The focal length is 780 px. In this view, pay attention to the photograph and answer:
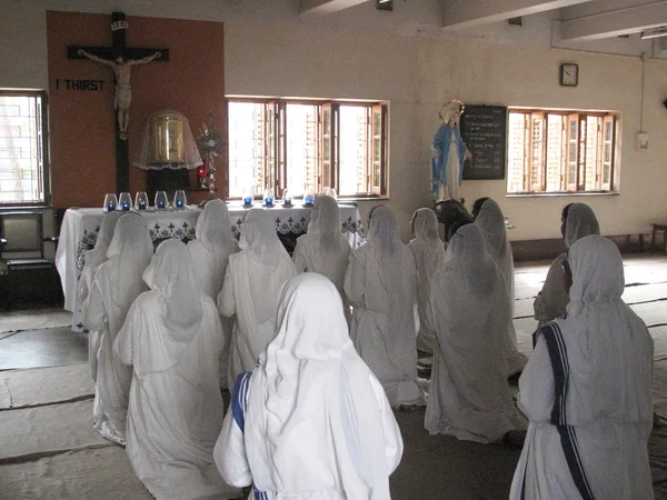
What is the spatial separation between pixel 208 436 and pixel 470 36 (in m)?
8.80

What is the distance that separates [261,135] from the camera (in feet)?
33.8

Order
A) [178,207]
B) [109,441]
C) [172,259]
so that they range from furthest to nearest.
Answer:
[178,207], [109,441], [172,259]

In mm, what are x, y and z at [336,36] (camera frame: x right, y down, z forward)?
(37, -2859, 10375)

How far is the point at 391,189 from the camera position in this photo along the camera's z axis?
11031mm

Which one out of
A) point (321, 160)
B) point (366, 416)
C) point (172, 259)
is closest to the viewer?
point (366, 416)

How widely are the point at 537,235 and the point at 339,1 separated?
5.21 m

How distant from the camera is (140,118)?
927cm

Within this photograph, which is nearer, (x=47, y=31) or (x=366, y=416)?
(x=366, y=416)

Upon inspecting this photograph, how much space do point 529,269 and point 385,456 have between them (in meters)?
9.37

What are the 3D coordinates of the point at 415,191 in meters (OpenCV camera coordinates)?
(1.18, -0.84, 11.22)

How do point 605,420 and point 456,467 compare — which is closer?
point 605,420

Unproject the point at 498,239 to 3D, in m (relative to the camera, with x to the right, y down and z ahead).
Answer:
(1.30, -0.08, 6.11)

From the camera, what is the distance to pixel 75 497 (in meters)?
3.94

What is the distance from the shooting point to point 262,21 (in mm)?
9875

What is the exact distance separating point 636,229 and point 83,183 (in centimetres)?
921

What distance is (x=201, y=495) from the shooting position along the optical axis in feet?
12.8

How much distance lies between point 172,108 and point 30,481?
607 centimetres

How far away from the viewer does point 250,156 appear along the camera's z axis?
10.3m

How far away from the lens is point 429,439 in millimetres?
4723

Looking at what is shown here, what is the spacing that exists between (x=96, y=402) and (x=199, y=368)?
125 centimetres

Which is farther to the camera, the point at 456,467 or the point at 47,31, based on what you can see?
the point at 47,31

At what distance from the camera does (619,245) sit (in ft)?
43.2
